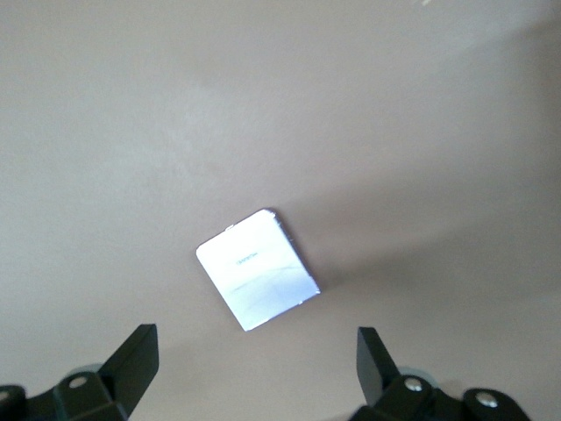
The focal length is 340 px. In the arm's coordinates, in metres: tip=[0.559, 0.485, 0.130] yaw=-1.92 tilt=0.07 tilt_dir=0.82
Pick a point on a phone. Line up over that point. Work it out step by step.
Phone: pixel (257, 269)
Where the gripper would land: (277, 270)
Error right in the picture ≈ -0.017 m
Error up in the picture ≈ 0.001 m
Picture right, in the arm's axes = (cos(yaw), sin(yaw)) = (cos(-1.92), sin(-1.92)) = (-0.342, -0.940)
Picture up, in the arm's axes = (-sin(yaw), cos(yaw)) = (0.940, -0.342)
Move = error right * picture right + error up * picture up = -0.017 * (-0.342, -0.940) + 0.001 * (0.940, -0.342) = (0.007, 0.016) m
Goal = tip + move = (0.559, 0.485) + (0.007, 0.016) = (0.566, 0.501) m
Distance to move = sqrt(0.007^2 + 0.016^2) = 0.017 m
Lined up before the move (within 0.02 m)? 0.017 < 0.02, so yes
